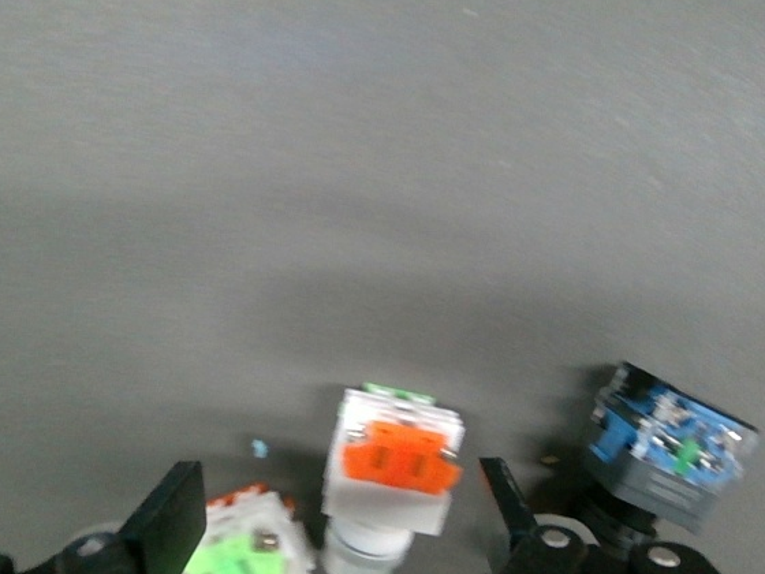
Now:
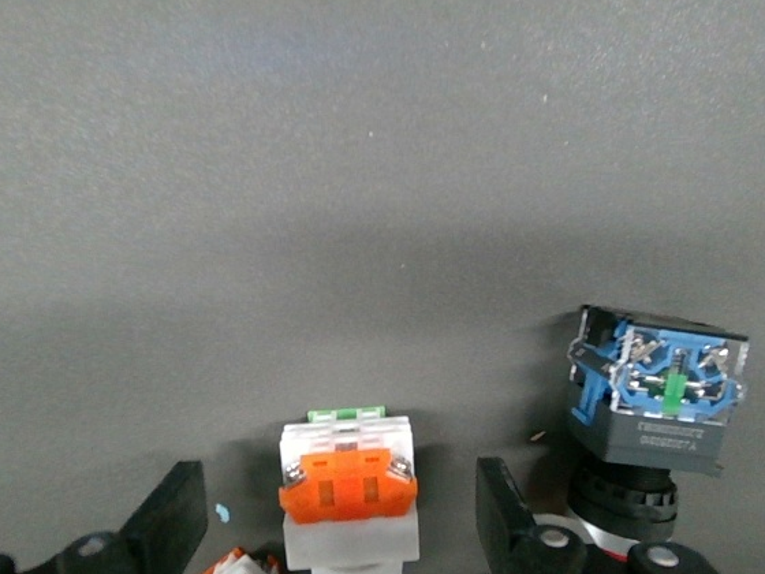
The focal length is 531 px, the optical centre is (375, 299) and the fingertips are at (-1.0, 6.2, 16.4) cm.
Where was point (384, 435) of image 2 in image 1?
[438, 422]
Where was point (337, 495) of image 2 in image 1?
[389, 462]
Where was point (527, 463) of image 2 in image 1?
[535, 479]
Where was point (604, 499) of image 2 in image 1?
[599, 526]
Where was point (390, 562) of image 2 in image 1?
[407, 530]
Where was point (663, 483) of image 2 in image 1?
[647, 526]
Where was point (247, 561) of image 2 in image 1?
[274, 497]
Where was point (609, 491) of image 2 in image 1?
[605, 521]
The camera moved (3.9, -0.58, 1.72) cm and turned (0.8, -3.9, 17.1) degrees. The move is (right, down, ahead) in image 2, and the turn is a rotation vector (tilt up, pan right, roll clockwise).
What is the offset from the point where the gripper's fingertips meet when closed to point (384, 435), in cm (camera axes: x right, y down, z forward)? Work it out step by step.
Match in image 1: (438, 422)
Lens distortion: small
With the camera's turn undone = (438, 422) rotated by (-0.8, 3.9, -17.1) degrees = (510, 402)
Shift in x = 510 - 384 = 126 px
Pixels from centre = 510 - 375 = 135 px
Depth = (focal length * move right - pixels from centre * move ahead) / shift = (531 * 3.9 - 135 * 1.72) / 126 = (2070.9 - 232.2) / 126 = 1838.7 / 126 = 14.6 cm
Right of the camera = (x - centre x) * depth / focal length = (384 - 375) * 14.6 / 531 = 0.2 cm
Down from the camera = (y - centre y) * depth / focal length = (435 - 299) * 14.6 / 531 = 3.7 cm
From the fingertips = (right, down, depth) - fingertips = (0.2, 3.7, 14.6) - (-1.0, 6.2, 16.4) = (1.2, -2.5, -1.8) cm
Between the fingers? no
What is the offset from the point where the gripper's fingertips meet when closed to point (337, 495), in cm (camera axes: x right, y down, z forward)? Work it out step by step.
Match in image 1: (389, 462)
Lens distortion: small
With the camera's turn undone = (389, 462) rotated by (-0.8, 3.9, -17.1) degrees = (474, 454)
Shift in x = 474 - 337 = 137 px
Pixels from centre = 474 - 375 = 99 px
Depth = (focal length * move right - pixels from centre * move ahead) / shift = (531 * 3.9 - 99 * 1.72) / 137 = (2070.9 - 170.28) / 137 = 1900.62 / 137 = 13.9 cm
Right of the camera = (x - centre x) * depth / focal length = (337 - 375) * 13.9 / 531 = -1.0 cm
Down from the camera = (y - centre y) * depth / focal length = (495 - 299) * 13.9 / 531 = 5.1 cm
From the fingertips = (right, down, depth) - fingertips = (-1.0, 5.1, 13.9) - (-1.0, 6.2, 16.4) = (0.0, -1.1, -2.5) cm
Between the fingers? maybe
